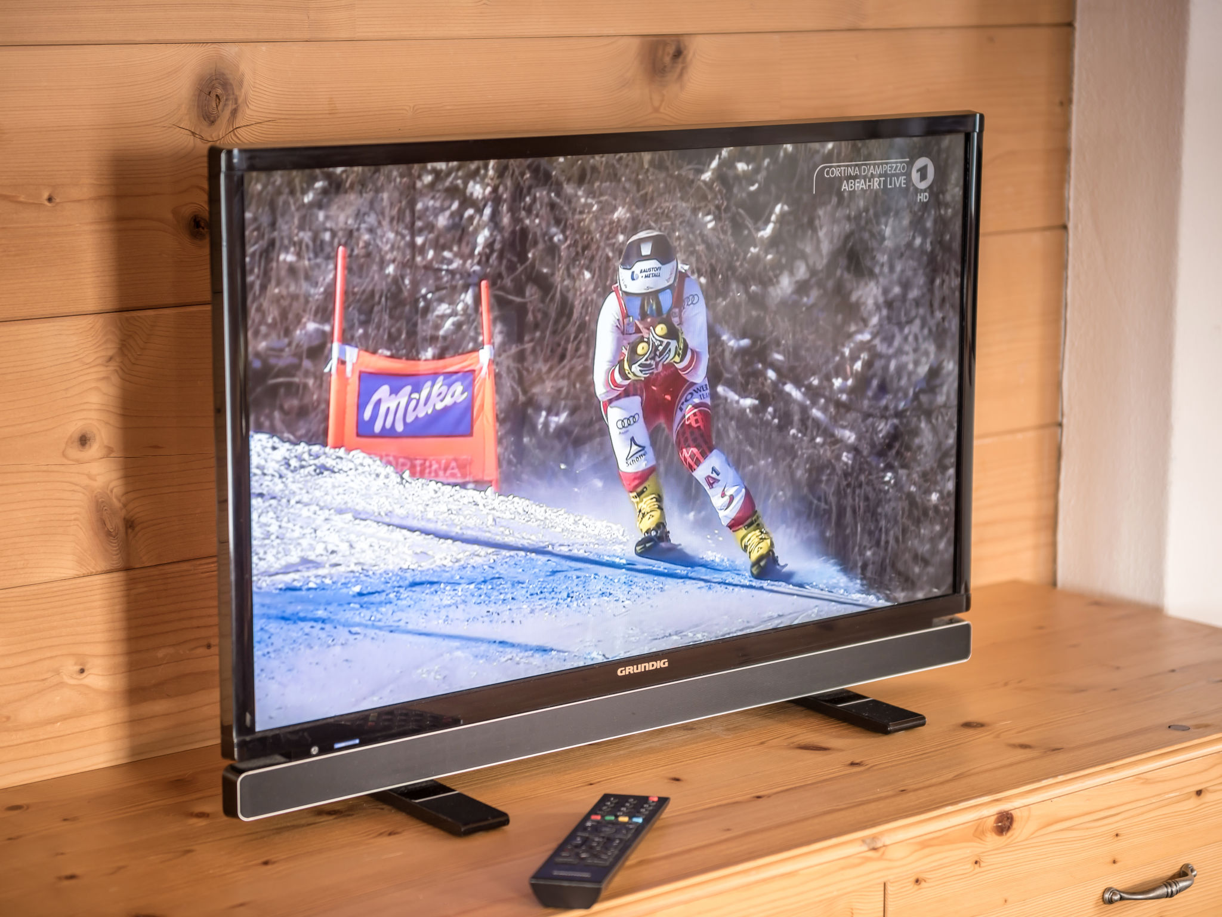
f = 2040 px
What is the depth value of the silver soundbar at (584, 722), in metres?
1.6 meters.

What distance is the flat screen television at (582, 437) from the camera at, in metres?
1.6 meters.

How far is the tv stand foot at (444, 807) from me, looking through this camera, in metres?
1.5 meters.

